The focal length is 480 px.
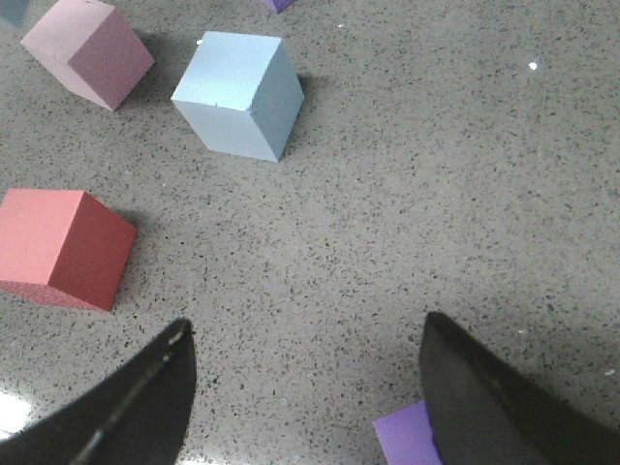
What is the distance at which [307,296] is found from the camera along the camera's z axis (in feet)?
0.974

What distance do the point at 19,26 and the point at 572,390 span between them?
57.5cm

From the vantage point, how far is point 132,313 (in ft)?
1.056

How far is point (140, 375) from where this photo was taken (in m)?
0.086

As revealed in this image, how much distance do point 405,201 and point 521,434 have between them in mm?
246

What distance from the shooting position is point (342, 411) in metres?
0.264

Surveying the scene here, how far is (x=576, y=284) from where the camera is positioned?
0.263 m

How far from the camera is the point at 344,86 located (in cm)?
36.1

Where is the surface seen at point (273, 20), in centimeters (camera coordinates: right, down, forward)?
(-2.8, -17.1, 40.9)

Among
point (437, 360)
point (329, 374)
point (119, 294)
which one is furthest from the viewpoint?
point (119, 294)

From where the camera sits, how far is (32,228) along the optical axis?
29.5 cm

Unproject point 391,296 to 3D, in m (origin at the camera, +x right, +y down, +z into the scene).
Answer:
(0.051, 0.045, 0.284)

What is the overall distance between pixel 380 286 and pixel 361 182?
0.242ft

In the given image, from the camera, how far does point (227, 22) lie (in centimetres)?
42.2

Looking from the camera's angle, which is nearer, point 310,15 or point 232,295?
point 232,295

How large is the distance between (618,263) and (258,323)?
0.208 m

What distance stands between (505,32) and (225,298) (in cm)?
27.3

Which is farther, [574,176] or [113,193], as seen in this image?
[113,193]

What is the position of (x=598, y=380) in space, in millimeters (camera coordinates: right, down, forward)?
(146, 80, 242)

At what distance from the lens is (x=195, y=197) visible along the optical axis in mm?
350

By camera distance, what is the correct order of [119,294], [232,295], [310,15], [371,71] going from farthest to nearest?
[310,15], [371,71], [119,294], [232,295]

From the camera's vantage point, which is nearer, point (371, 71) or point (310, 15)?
point (371, 71)
